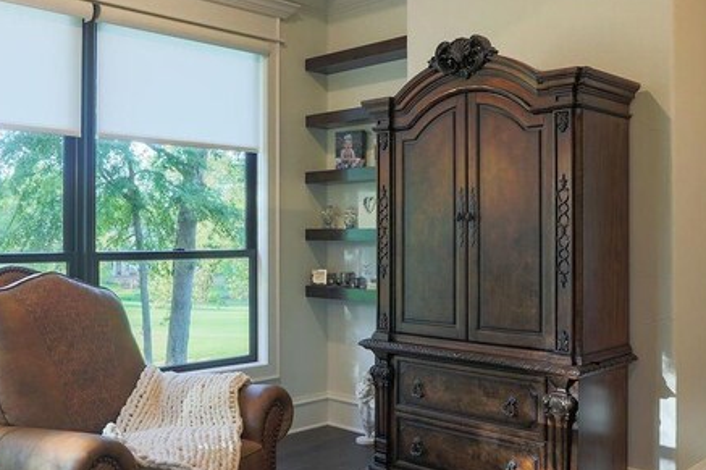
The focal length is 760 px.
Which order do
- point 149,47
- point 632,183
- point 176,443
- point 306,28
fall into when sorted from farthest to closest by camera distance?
point 306,28, point 149,47, point 632,183, point 176,443

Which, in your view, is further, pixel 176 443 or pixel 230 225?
pixel 230 225

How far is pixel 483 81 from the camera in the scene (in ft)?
10.8

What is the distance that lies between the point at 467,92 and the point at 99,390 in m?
1.95

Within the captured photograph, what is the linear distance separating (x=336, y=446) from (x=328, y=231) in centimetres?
125

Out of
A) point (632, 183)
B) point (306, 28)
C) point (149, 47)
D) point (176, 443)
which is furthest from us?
point (306, 28)

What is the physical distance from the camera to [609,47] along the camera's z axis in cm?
339

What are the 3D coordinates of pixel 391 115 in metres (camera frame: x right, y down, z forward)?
(0.19, -0.58, 3.66)

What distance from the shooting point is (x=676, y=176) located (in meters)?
3.25

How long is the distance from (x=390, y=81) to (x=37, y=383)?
2.74 meters

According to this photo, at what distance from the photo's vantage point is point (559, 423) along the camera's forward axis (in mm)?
3041

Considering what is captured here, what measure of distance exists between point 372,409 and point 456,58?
1.99 meters

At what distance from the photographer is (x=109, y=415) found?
9.40 ft

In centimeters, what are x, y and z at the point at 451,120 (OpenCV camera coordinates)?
(44, -52, 342)

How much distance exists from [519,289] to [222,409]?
130 centimetres

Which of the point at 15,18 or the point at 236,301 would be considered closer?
the point at 15,18

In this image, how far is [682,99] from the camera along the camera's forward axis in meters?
3.27

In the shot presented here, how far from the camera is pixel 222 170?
450cm

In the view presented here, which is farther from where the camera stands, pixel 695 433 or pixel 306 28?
pixel 306 28

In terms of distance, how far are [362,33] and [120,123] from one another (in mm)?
1647

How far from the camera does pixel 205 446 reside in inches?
101

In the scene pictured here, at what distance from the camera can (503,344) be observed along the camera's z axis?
3.25 m

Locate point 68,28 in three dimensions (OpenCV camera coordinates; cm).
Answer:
(-142, -103, 374)
